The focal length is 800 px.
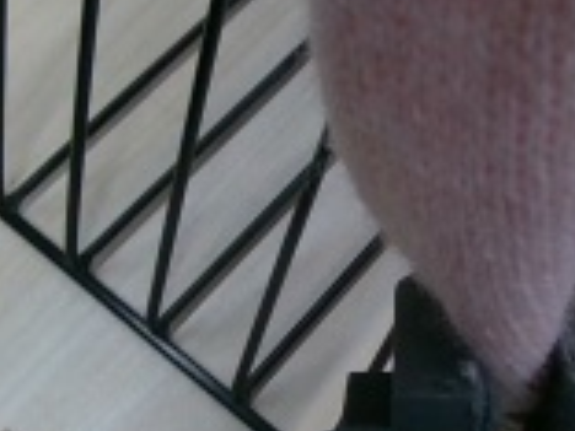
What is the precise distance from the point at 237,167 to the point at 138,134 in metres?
0.035

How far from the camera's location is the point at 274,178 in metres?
0.264

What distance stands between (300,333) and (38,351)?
76mm

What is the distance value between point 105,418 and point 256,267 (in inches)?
2.42

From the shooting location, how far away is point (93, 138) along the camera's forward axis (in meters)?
0.275

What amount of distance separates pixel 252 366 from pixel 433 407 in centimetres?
14.3

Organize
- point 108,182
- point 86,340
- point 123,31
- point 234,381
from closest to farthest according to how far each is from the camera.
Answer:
point 234,381, point 86,340, point 108,182, point 123,31

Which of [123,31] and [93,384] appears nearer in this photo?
[93,384]

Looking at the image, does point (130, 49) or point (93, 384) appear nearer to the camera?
point (93, 384)

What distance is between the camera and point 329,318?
0.796 ft

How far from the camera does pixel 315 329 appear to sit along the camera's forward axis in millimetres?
241

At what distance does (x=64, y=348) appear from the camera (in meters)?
0.245

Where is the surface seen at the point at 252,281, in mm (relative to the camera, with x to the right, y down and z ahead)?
(-10, 20, 249)

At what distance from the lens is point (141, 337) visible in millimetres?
244

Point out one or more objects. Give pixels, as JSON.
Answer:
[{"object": "wire bars", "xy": [197, 189]}]

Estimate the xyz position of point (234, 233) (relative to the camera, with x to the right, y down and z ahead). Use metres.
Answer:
(-0.016, 0.006, 0.256)

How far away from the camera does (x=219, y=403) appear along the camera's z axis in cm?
23.4

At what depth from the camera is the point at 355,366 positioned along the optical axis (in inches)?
9.26
